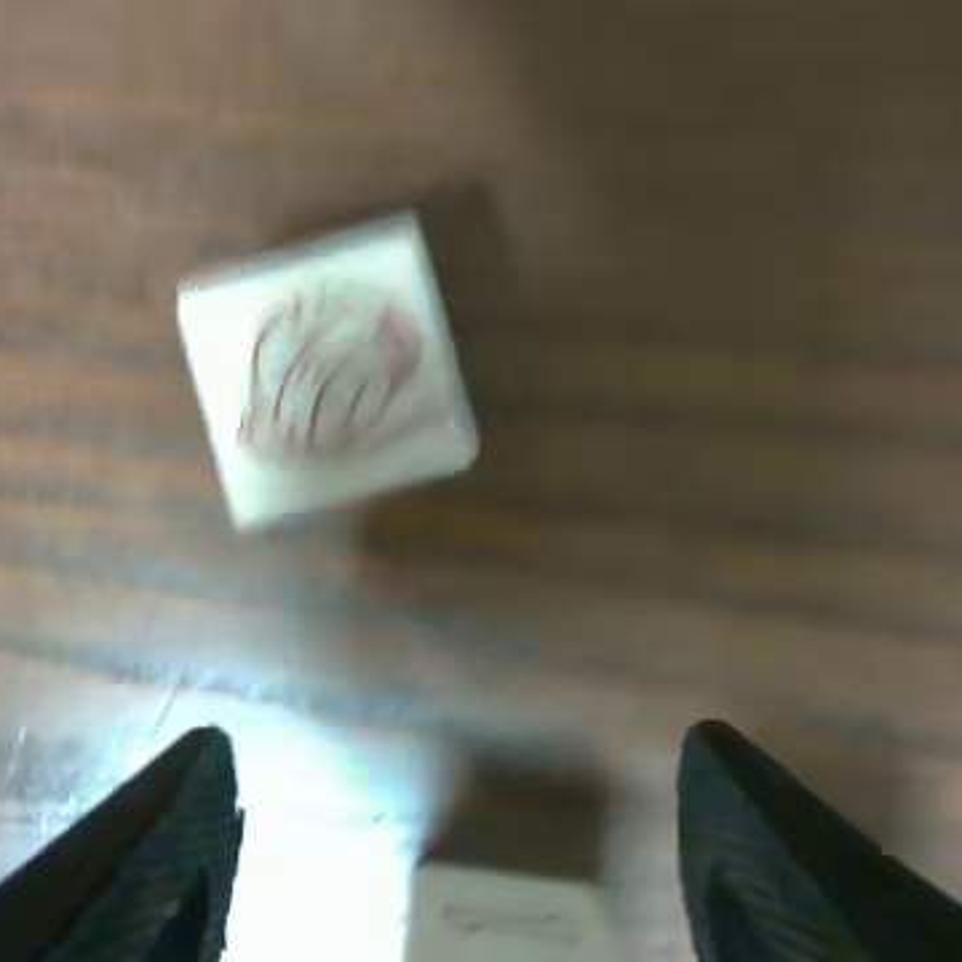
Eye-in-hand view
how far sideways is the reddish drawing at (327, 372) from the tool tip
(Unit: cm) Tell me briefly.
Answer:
Should be 1.4cm left.
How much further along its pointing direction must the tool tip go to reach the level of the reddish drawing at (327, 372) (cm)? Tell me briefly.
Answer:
Close to 2.8cm.
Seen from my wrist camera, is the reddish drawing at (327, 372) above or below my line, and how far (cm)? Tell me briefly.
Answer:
Moving 3.9cm up aligns it.
